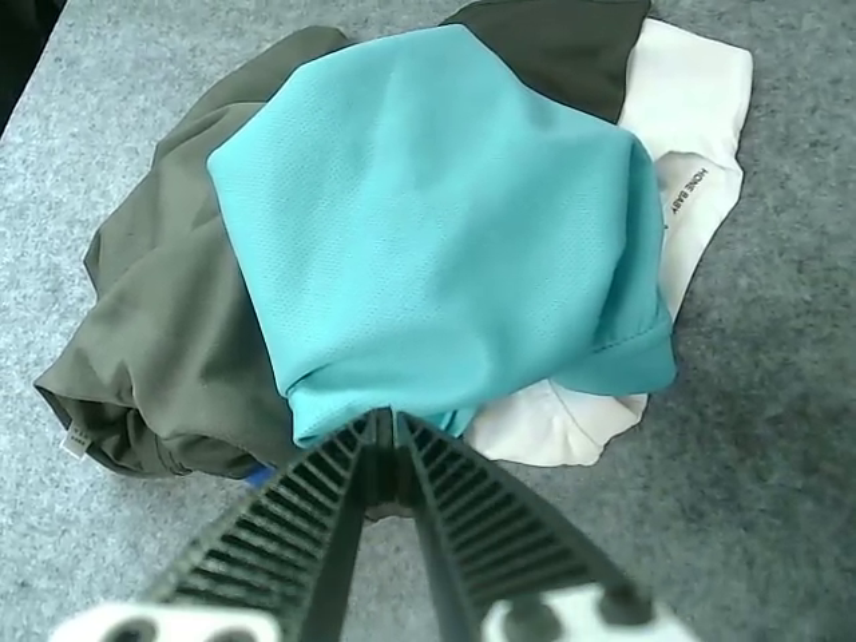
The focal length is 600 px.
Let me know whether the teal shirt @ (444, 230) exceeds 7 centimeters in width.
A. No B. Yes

B. Yes

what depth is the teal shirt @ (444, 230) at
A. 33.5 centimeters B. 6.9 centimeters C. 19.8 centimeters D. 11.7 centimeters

C. 19.8 centimeters

